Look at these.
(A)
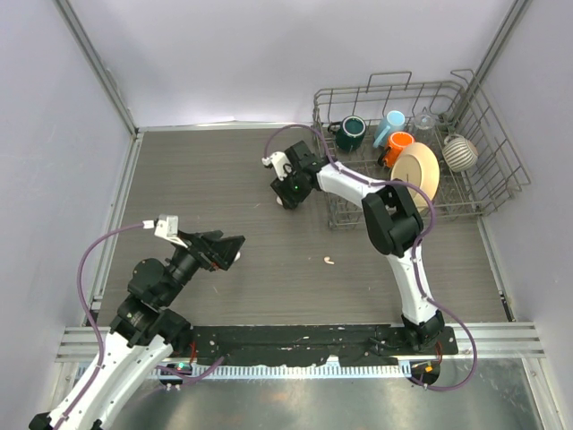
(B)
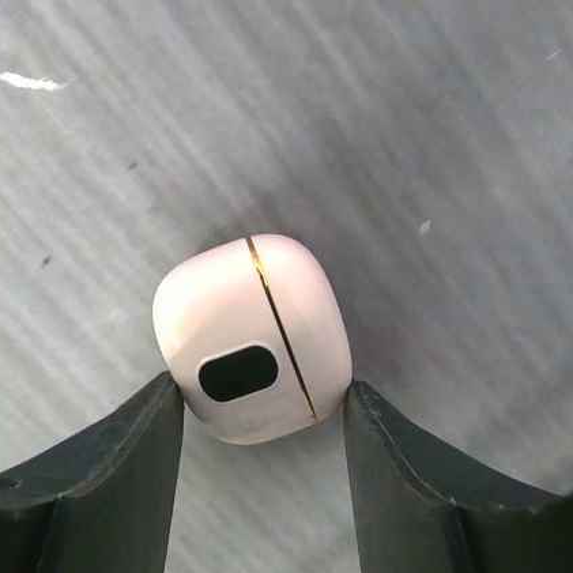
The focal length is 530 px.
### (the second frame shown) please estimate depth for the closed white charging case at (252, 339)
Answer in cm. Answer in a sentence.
Along the camera's viewing axis, the closed white charging case at (252, 339) is 12.5 centimetres out.

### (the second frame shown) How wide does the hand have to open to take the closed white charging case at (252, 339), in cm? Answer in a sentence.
The breadth of the closed white charging case at (252, 339) is about 4.3 centimetres.

